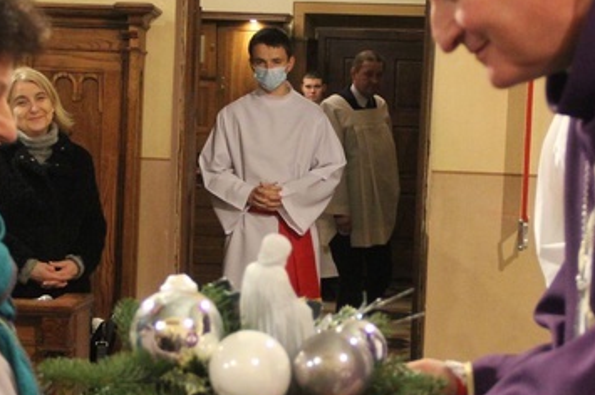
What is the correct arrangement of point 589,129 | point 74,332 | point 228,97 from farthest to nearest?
point 228,97 > point 74,332 > point 589,129

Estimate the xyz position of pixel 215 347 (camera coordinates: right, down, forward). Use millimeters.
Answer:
(-109, 199, 1555)

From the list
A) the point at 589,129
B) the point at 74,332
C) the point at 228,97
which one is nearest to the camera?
the point at 589,129

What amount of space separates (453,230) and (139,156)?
169 cm

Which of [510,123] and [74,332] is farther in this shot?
[510,123]

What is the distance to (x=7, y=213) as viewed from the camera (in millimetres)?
4531

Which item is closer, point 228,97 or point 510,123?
point 510,123

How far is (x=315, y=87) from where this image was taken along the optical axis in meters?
7.88

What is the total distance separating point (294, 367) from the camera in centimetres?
154

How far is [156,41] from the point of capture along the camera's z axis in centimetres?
618

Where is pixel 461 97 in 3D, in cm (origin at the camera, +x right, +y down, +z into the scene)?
(86, -52, 613)

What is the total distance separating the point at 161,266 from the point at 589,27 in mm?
4963

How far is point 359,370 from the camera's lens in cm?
152

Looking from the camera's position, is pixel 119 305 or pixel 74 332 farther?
pixel 74 332

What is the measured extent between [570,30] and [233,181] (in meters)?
4.37

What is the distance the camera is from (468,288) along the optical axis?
20.2 ft

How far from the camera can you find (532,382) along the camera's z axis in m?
1.38

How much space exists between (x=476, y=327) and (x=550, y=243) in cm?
350

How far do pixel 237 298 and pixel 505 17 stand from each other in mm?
625

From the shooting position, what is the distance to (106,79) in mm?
6135

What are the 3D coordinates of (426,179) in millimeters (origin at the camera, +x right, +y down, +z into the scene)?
(679, -92, 6160)

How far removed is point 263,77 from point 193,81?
0.70 m

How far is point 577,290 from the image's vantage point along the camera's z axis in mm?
1666
